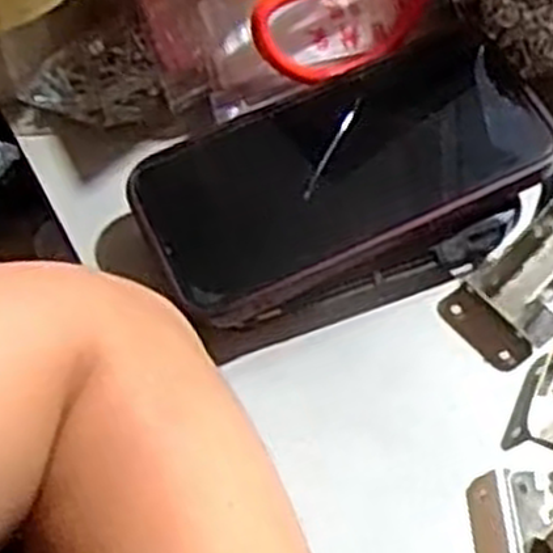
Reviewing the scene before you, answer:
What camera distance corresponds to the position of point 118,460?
0.302 meters

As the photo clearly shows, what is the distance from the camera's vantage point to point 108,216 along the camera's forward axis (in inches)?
17.01

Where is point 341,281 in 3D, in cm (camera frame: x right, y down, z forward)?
(2.5, 0.2, 38.9)

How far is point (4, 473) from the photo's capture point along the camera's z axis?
0.966ft

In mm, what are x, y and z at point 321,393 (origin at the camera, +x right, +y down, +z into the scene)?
(17, 45, 387)

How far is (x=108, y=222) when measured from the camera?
43.3 centimetres

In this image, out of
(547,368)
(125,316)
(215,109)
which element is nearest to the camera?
(125,316)

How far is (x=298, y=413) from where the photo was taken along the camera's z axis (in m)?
0.385

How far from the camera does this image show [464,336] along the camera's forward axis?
39.0cm

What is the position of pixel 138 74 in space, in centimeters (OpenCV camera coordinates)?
(-5.9, -8.7, 45.1)

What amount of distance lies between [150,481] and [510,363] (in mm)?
152

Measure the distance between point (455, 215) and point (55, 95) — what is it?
0.183 meters

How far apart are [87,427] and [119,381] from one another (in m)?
0.016

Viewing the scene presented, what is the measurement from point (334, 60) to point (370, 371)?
0.136 meters

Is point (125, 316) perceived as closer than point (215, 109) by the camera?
Yes

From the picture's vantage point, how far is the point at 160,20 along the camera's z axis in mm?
449

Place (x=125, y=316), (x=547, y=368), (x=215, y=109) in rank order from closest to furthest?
(x=125, y=316) < (x=547, y=368) < (x=215, y=109)

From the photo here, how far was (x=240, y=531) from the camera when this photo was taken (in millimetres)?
303

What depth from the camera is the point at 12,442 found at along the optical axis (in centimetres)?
29.6

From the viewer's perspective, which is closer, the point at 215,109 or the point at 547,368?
the point at 547,368

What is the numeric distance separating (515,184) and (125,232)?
16.2 centimetres

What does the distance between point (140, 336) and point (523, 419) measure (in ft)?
0.471

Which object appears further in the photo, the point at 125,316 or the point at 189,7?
the point at 189,7
